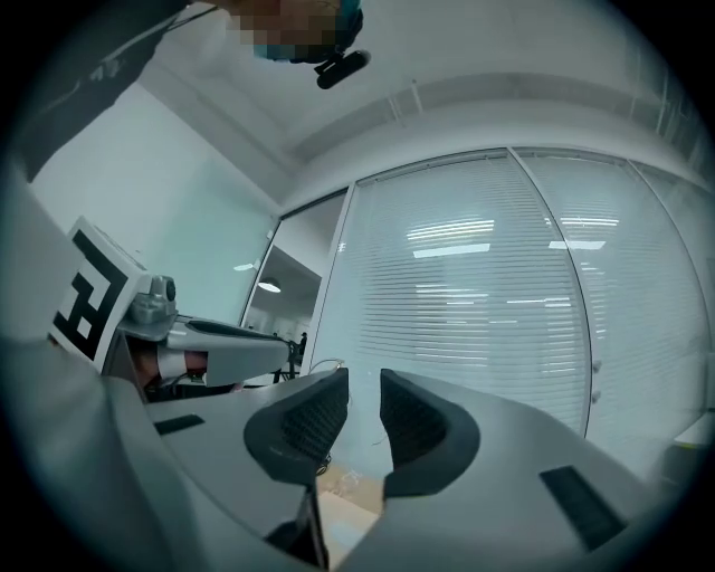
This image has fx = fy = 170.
Q: the point at <255, 273> vs the point at <467, 162>, which is further away
A: That's the point at <255, 273>.
Q: Work out how far the point at <514, 327> is from the camera's viewpoint.
A: Looks like 43.3 centimetres.
Q: What distance separates the point at <259, 294> from the camera?
A: About 320.5 centimetres.
Q: The point at <457, 264> or the point at <254, 210>, which one's closer?
A: The point at <457, 264> sits closer.
Q: In the actual world, the point at <467, 162> is how far from the point at <514, 327>?
A: Around 100.6 centimetres.
Q: Depth of the point at <372, 331> from the viewer?
A: 68.1 centimetres from the camera.
